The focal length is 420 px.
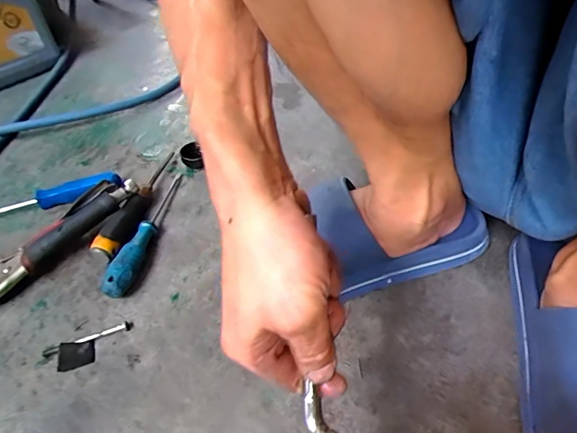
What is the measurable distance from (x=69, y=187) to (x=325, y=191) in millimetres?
338

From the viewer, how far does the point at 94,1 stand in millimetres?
1110

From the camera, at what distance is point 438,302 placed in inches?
15.87

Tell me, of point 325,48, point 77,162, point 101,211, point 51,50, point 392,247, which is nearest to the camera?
point 325,48

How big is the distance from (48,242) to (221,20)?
0.32m

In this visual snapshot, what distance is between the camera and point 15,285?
0.44 metres

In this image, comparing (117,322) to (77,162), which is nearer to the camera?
(117,322)

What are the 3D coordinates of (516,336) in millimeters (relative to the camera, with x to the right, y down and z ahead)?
(202, 106, 362)

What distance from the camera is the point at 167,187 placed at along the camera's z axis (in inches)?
21.63

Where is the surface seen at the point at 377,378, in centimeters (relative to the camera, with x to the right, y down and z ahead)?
(7.6, 13.7, 35.3)

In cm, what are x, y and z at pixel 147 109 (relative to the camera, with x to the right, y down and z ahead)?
(-23.5, -17.9, 71.4)

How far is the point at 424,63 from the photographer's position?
0.20 meters

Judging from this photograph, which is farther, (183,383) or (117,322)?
(117,322)

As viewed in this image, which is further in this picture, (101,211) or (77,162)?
(77,162)

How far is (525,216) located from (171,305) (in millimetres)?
334

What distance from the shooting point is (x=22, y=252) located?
1.478 ft

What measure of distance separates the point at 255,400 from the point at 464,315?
0.21 m

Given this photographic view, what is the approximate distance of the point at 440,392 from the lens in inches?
13.40

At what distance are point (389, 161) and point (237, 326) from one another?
17.4 cm

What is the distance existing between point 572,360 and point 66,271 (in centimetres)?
47.8

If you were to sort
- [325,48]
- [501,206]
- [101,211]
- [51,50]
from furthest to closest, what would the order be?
[51,50] → [101,211] → [501,206] → [325,48]

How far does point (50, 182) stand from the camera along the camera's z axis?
1.920ft

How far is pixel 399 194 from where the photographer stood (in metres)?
0.34
